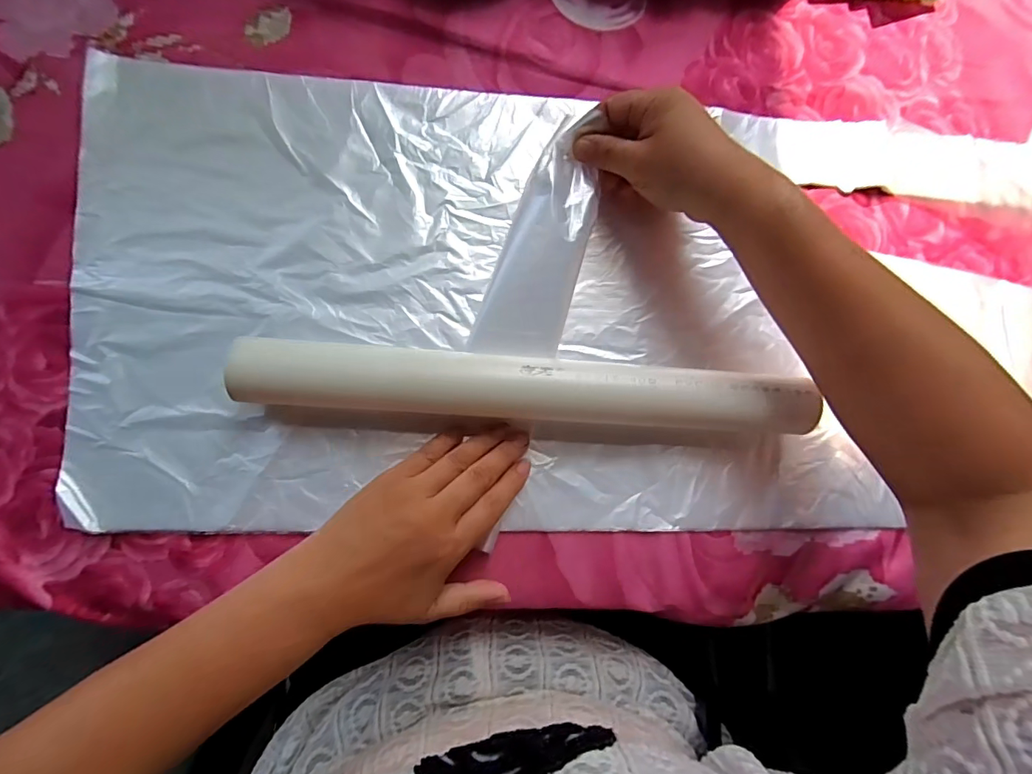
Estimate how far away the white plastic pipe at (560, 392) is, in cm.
28.8
